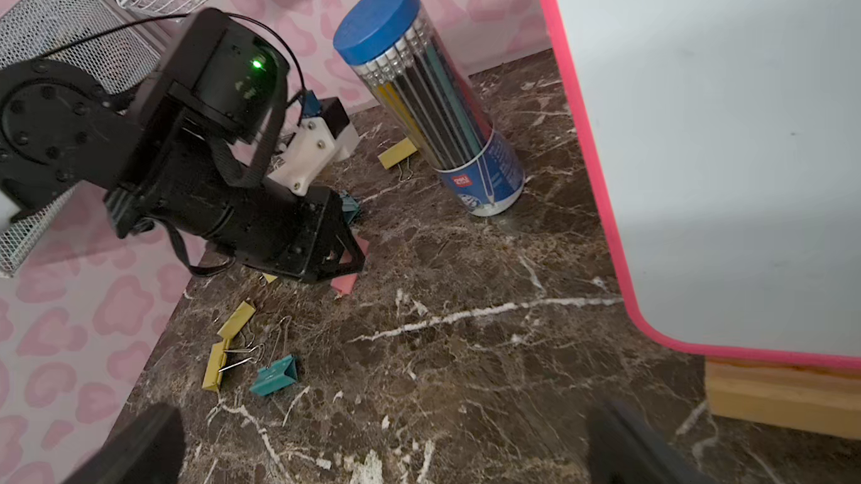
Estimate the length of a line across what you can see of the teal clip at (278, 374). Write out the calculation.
Physical size ~ 5.3 cm
Endpoints: (250, 388), (296, 366)
Size in the image = sqrt((296 - 250)**2 + (388 - 366)**2) = 51 px
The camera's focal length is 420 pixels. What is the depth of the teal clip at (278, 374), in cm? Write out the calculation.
Distance from the camera = focal length * physical size / size in the image = 420 * 5.3 / 51 = 43.6 cm
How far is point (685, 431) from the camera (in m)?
0.23
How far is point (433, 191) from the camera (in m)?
0.47
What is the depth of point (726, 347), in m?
0.20
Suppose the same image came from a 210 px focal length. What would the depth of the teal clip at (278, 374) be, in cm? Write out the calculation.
Distance from the camera = focal length * physical size / size in the image = 210 * 5.3 / 51 = 21.8 cm
